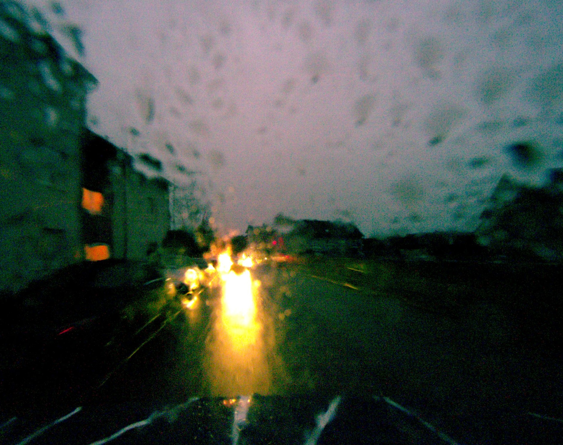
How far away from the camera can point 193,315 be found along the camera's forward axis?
7475mm

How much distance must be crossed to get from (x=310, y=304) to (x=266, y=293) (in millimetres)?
3327

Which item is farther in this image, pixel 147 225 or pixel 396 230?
pixel 396 230

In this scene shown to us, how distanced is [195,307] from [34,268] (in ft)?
17.2

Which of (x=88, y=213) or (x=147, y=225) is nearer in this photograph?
(x=88, y=213)

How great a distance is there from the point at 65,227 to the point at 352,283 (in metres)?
12.2

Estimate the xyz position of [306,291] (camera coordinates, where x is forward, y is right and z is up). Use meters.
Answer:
(12.06, 1.07, -3.04)

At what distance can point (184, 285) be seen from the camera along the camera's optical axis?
9.84 metres

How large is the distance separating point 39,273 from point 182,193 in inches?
375

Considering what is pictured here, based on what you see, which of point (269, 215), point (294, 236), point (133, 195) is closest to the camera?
point (133, 195)

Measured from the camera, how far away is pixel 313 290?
12343 mm

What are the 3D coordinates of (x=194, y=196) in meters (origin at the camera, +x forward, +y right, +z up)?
(16.17, -5.21, 1.54)

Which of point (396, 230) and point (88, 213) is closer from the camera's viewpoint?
point (88, 213)

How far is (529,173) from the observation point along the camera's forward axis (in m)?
37.7

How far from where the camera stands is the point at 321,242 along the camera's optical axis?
2991 inches

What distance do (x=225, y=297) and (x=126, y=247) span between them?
7.91m

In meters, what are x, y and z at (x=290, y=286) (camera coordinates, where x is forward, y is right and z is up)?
(14.18, 0.44, -3.28)

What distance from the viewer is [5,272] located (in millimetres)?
6637

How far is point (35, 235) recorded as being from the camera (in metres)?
7.90

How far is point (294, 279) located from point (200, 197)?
7.67 meters

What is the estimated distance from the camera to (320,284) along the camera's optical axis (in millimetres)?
14776

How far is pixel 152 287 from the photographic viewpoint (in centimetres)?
559

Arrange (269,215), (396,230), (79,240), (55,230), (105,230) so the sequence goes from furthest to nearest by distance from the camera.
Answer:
1. (269,215)
2. (396,230)
3. (105,230)
4. (79,240)
5. (55,230)
